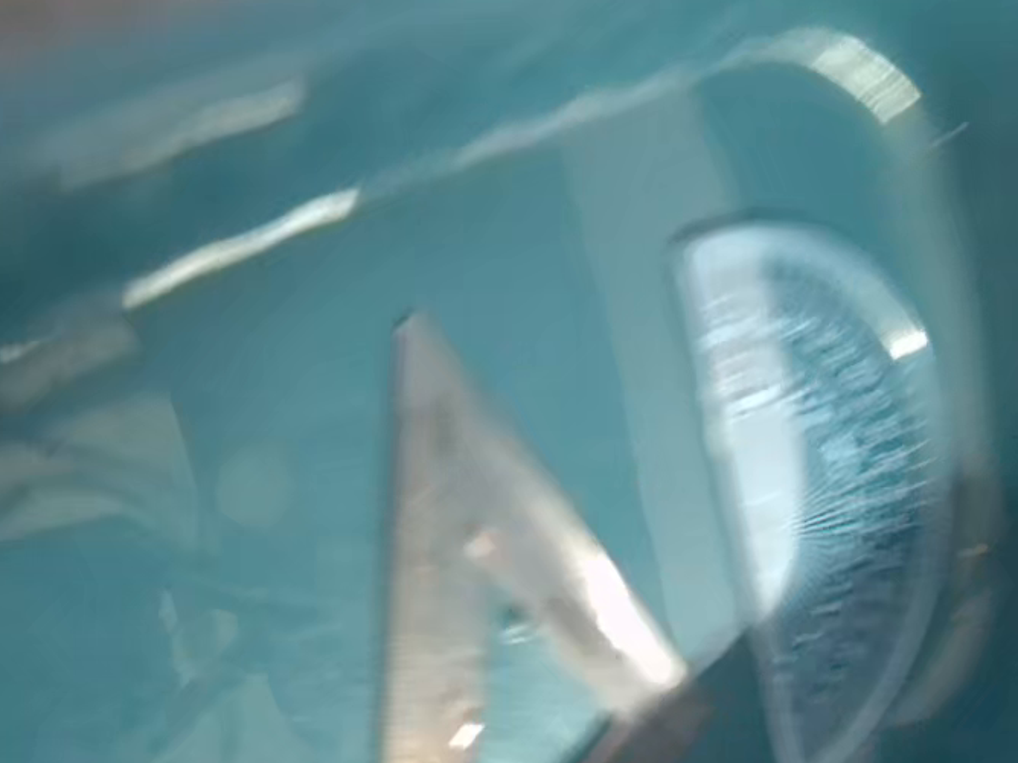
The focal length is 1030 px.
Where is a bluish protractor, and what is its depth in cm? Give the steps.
Pixel: (840, 495)
Endpoints: (786, 223), (883, 719)
Size in the image = sqrt((883 - 786)^2 + (719 - 223)^2) = 505 px
Physical size: about 10.0 cm
Depth = focal length * physical size / size in the image = 1030 * 10.0 / 505 = 20.4 cm
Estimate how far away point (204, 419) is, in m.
0.129
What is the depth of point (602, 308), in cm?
16.0
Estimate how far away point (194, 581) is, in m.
0.132
